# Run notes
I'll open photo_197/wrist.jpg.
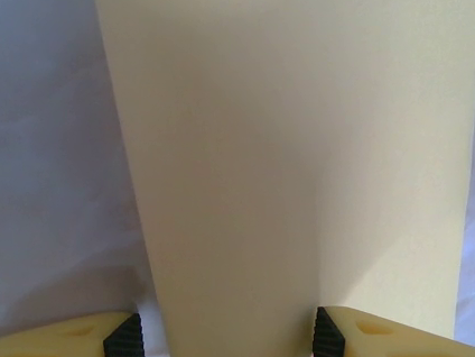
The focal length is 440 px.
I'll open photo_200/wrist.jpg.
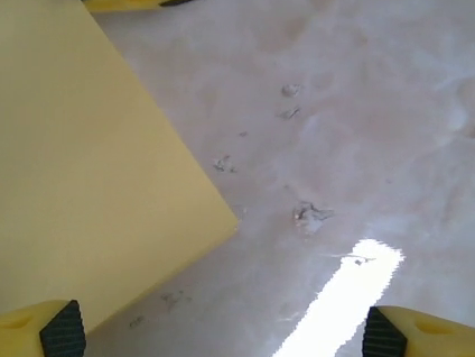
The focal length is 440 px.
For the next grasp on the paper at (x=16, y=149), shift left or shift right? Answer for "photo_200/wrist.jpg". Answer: left
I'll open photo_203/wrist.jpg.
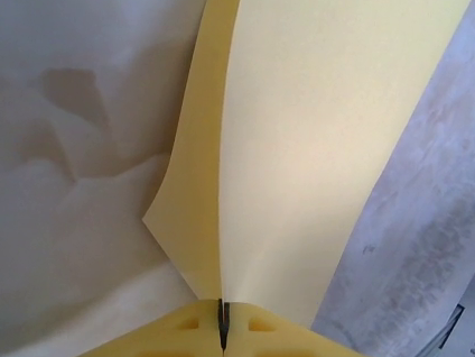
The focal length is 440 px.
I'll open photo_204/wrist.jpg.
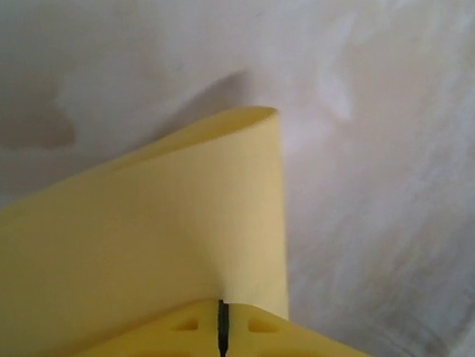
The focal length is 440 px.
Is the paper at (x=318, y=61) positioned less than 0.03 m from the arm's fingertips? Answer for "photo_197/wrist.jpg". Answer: no
